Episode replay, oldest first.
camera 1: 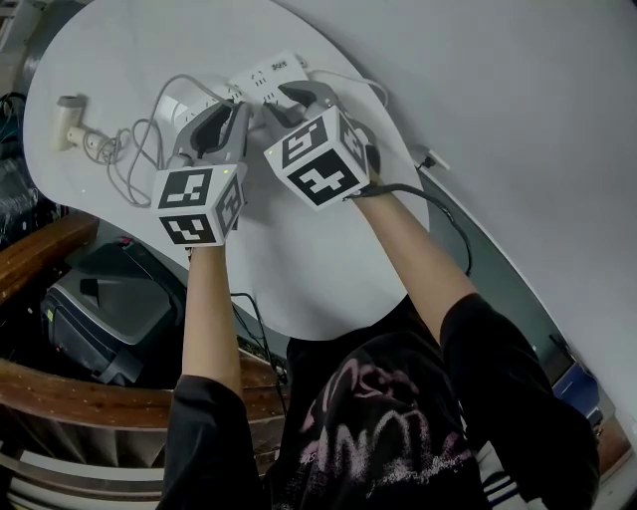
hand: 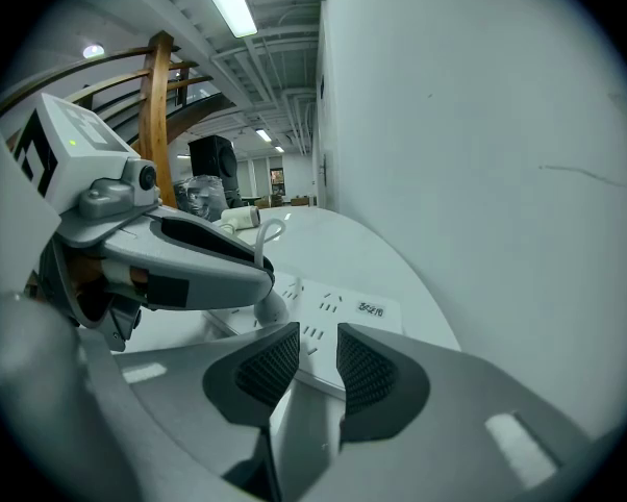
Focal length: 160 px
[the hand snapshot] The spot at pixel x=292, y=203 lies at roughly 4.138 m from the camera.
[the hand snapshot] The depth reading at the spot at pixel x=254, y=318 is 0.135 m.
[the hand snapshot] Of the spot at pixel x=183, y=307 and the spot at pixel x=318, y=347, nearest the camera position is the spot at pixel x=183, y=307.
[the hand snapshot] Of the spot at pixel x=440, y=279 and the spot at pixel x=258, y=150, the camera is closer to the spot at pixel x=440, y=279.
